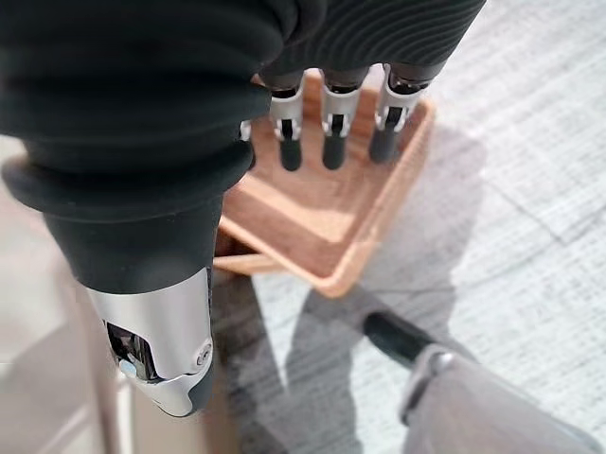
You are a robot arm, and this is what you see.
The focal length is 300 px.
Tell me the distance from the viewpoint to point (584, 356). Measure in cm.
47.2

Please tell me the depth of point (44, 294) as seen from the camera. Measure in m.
0.361

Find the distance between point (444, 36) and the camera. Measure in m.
0.094

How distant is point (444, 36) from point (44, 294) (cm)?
45.4

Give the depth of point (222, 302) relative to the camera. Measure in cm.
65.5

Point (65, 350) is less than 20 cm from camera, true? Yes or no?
no

